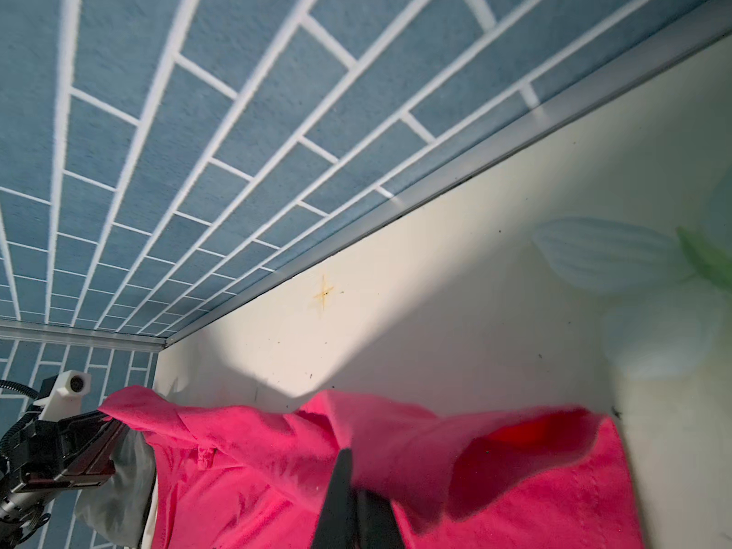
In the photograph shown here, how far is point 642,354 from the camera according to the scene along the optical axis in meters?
0.137

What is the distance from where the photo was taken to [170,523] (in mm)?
357

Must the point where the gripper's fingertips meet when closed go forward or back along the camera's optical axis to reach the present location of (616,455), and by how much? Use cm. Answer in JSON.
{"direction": "forward", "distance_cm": 4.0}

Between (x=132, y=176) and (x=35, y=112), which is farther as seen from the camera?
(x=132, y=176)

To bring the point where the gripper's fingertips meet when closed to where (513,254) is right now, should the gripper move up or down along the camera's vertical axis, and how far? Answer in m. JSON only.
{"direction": "up", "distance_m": 0.064}

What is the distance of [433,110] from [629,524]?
0.749 ft

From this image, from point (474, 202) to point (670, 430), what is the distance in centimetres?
14.2

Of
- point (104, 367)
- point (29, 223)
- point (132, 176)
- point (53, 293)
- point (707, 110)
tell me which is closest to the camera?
point (707, 110)

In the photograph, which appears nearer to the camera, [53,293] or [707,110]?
[707,110]

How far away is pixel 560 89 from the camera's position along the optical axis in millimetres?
206

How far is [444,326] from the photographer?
0.205 meters

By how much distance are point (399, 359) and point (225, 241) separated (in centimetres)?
25.6

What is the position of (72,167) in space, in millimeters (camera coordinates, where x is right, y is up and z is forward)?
(-245, 83, 248)

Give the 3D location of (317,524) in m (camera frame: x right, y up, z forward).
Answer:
(-0.010, -0.050, 0.064)

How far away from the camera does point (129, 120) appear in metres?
0.211

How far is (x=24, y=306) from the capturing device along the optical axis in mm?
522

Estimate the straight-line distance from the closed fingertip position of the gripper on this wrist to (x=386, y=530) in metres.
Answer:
0.032

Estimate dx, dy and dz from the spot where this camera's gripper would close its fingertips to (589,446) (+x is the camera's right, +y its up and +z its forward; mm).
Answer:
(101, -15, 42)

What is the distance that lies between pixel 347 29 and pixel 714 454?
236 mm

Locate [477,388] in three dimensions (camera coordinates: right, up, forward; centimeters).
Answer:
(6.4, -6.2, 18.0)

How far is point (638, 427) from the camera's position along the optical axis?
13.2cm

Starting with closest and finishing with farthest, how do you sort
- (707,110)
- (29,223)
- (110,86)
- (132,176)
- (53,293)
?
(707,110)
(110,86)
(132,176)
(29,223)
(53,293)

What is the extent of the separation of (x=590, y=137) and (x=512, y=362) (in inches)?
4.74

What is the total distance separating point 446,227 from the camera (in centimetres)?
22.3

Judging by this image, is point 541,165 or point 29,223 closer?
point 541,165

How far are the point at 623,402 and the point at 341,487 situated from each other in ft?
0.435

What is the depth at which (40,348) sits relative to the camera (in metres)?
0.607
